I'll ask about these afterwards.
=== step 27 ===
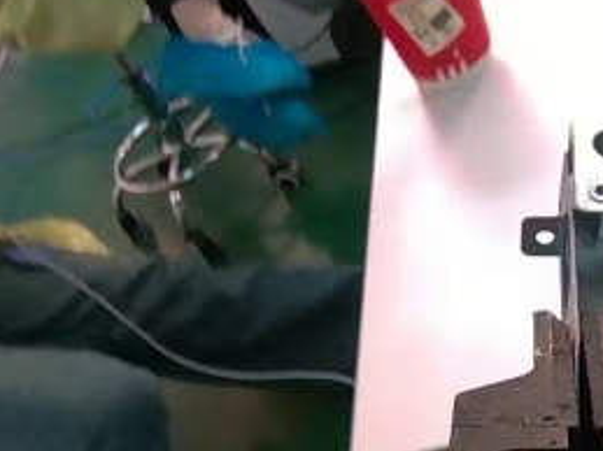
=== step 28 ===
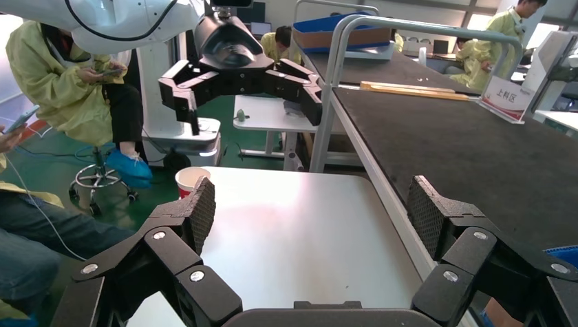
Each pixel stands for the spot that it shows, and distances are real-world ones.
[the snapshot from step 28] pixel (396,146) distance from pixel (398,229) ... 254 mm
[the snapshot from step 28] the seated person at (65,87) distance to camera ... 1469 mm
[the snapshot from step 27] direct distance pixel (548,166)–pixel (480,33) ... 137 mm
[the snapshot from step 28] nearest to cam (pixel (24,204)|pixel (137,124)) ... Pixel (24,204)
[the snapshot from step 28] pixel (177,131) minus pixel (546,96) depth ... -625 mm
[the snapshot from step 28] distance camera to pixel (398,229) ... 505 mm
